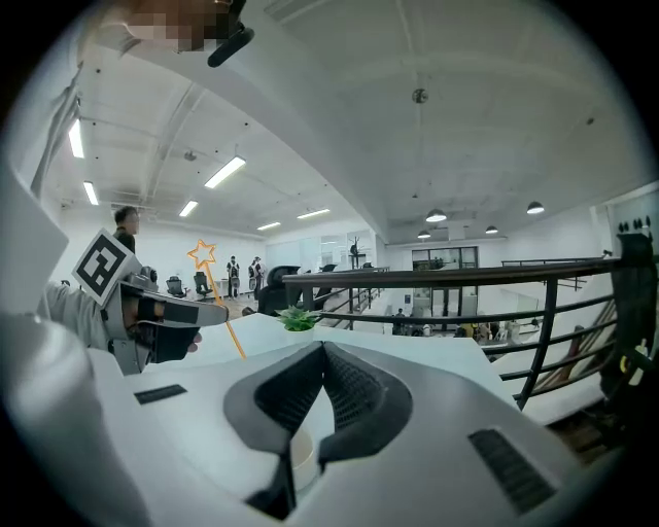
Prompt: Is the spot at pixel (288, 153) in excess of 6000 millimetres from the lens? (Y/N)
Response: N.

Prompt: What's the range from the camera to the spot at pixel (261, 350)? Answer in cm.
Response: 51.0 centimetres.

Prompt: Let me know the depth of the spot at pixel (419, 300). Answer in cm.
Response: 613.5 centimetres.

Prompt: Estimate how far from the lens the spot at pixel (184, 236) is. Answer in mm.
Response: 3963 millimetres.

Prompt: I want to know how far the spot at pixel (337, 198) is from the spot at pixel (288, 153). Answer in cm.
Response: 244.5 centimetres.

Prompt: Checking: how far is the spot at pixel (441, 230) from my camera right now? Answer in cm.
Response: 522.4 centimetres.

